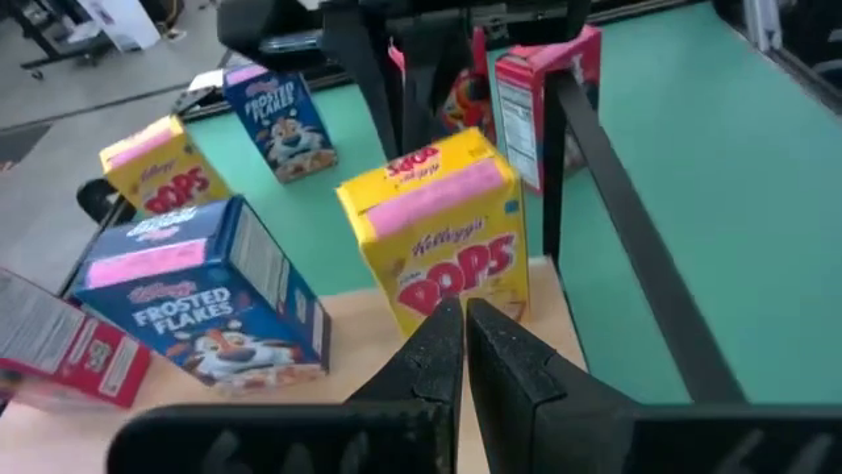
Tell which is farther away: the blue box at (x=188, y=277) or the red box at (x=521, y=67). It's the red box.
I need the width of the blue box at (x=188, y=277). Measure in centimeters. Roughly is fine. I'd say 13 cm.
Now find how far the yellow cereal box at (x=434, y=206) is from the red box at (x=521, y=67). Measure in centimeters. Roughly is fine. About 19 cm, straight-line.
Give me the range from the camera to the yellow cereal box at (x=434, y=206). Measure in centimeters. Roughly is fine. The camera is 16 cm from the yellow cereal box at (x=434, y=206).
